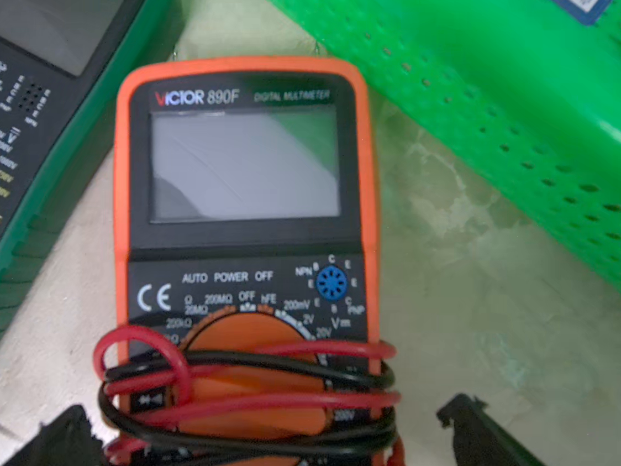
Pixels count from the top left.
How far must you still advance to be level with the orange multimeter at (246, 290)?

2.4 cm.

How far do I need to slide sideways to line up with the orange multimeter at (246, 290)?

Left: 0.8 cm.

Find how much the orange multimeter at (246, 290) is above or below the end effector axis, per the wrist camera.

Up: 2.3 cm.

